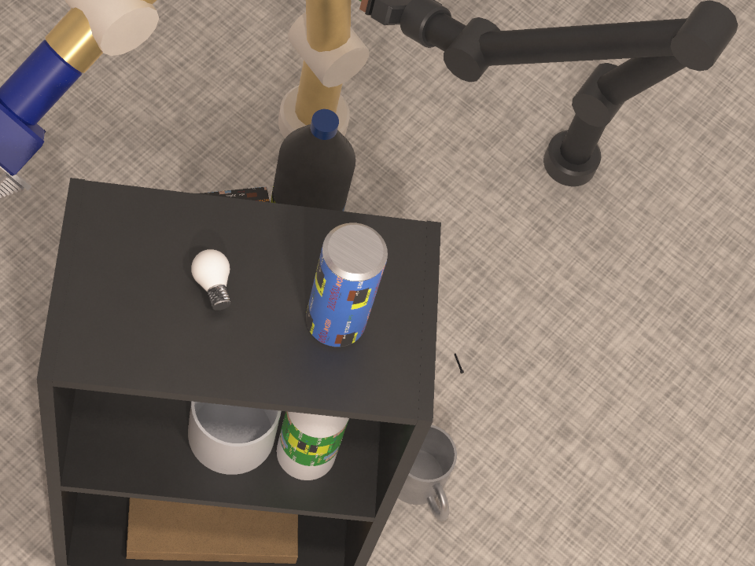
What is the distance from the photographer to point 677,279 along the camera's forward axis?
6.913 feet

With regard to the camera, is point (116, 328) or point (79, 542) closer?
point (116, 328)

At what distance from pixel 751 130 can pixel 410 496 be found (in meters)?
0.748

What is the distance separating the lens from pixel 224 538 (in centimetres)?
181.8

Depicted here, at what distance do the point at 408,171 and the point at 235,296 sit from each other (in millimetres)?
746

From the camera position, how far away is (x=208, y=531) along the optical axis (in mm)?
1819

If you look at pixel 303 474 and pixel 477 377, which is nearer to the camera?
pixel 303 474

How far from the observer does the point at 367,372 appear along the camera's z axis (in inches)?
55.03

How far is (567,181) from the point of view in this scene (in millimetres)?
2134

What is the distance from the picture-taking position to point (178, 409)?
1.633m

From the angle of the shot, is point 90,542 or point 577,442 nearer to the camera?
point 90,542

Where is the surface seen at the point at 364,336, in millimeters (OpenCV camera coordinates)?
(-11, 46, 1413)

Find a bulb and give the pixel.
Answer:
(212,277)

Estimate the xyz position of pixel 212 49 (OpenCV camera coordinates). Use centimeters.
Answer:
(-22.1, -31.2, 216.5)

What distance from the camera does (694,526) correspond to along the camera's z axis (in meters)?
1.952

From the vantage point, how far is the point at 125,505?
6.059 feet

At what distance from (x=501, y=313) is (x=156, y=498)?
61.1 centimetres

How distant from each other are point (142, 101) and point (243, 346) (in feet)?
2.625
